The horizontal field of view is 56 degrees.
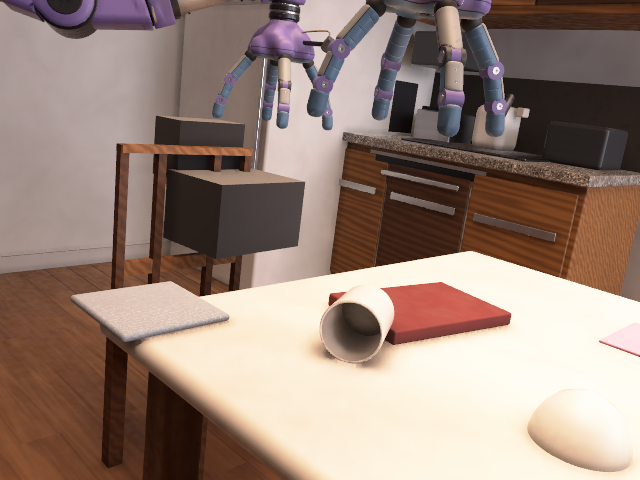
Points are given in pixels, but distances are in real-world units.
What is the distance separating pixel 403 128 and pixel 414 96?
21.3 centimetres

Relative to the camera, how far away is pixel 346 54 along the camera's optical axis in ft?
2.13

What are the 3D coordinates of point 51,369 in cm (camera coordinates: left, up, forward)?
(100.8, -48.6, 223.7)

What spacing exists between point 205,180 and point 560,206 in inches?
65.90

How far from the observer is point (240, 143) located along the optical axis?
1842mm

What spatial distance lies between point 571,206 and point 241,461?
5.603 ft

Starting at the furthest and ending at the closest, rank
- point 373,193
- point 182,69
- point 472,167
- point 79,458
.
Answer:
point 182,69 → point 373,193 → point 472,167 → point 79,458

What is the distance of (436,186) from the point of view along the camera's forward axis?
3.00m

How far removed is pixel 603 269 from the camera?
288.0cm

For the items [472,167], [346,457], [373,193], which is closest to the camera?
[346,457]

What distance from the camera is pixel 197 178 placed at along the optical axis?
63.09 inches

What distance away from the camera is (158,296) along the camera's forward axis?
967 millimetres

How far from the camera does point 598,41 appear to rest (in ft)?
12.16

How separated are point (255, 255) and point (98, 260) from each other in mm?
1020

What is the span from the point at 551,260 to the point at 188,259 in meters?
1.65

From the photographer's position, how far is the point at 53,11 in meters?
1.00

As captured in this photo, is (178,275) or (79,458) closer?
(79,458)

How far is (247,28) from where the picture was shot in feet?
10.11

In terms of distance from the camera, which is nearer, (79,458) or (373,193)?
(79,458)

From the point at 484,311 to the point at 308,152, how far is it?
231.1 cm

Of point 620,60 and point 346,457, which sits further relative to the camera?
point 620,60

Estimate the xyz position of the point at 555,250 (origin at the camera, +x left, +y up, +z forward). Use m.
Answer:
(-1.031, -0.046, 2.610)

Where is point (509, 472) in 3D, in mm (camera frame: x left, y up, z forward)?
(-199, -244, 626)
